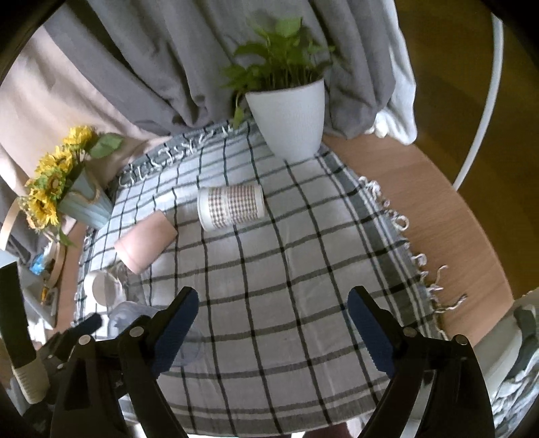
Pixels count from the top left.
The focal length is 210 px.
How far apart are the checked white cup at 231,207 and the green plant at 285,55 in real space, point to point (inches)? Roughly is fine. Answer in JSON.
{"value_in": 9}

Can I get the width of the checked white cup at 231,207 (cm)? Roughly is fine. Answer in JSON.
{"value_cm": 6}

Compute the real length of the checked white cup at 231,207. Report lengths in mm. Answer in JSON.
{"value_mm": 97}

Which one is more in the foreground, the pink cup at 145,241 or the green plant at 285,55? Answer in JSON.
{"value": "green plant"}

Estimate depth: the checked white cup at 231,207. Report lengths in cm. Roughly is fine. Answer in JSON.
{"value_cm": 29}

